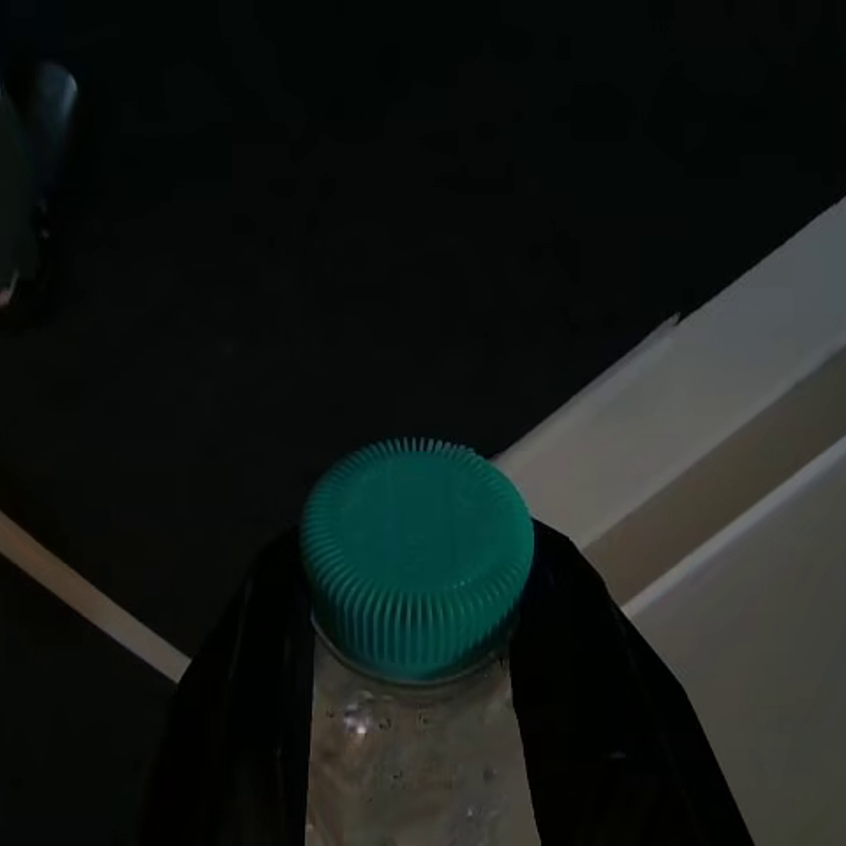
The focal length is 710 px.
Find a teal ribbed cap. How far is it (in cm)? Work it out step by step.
Location: (416, 529)
Opposite edges: (417, 439), (417, 681)
Apparent size = 681 - 439 = 242 px
Physical size ≈ 3.0 cm
Depth = focal length × physical size / apparent size = 710 × 3.0 / 242 = 8.8 cm
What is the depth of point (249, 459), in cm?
58.2
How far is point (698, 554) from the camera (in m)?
0.632
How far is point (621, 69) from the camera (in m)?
0.545
